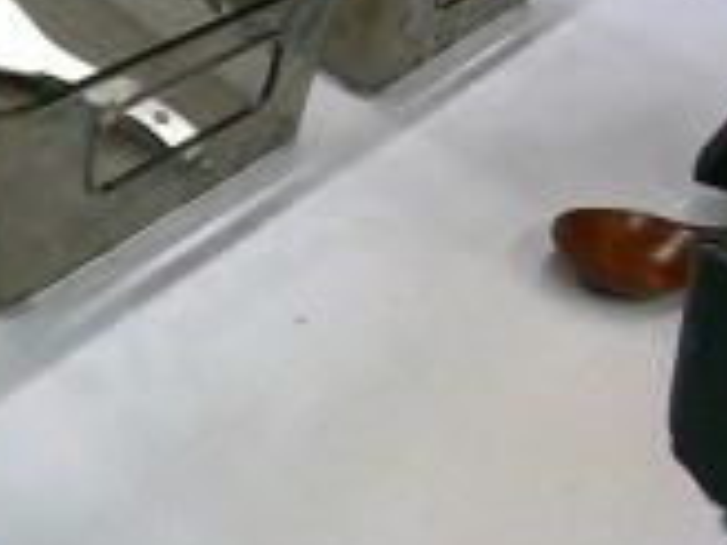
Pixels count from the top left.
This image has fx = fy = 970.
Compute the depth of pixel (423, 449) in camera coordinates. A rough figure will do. That's 29 cm.
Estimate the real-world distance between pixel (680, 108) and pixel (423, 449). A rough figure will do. It's about 25 cm.
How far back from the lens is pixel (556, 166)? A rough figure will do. Looks like 41 cm.
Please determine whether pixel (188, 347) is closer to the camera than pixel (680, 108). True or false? True
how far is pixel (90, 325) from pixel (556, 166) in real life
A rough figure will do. My estimate is 21 cm.
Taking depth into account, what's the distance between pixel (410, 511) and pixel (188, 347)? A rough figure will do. I get 8 cm.
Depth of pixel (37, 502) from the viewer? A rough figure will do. Close to 24 cm.
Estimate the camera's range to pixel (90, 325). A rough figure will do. Pixel (90, 325) sits about 29 cm away.
